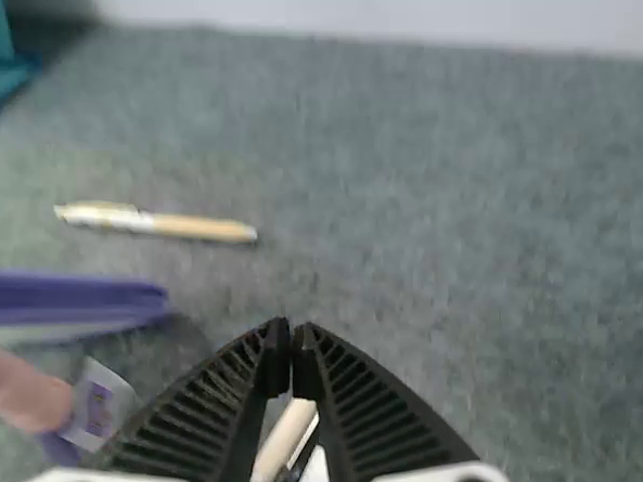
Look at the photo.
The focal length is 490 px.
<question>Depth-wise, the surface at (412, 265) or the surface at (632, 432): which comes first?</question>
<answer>the surface at (632, 432)</answer>
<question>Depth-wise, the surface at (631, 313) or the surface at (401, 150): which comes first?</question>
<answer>the surface at (631, 313)</answer>
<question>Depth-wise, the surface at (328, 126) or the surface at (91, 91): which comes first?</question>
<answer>the surface at (328, 126)</answer>
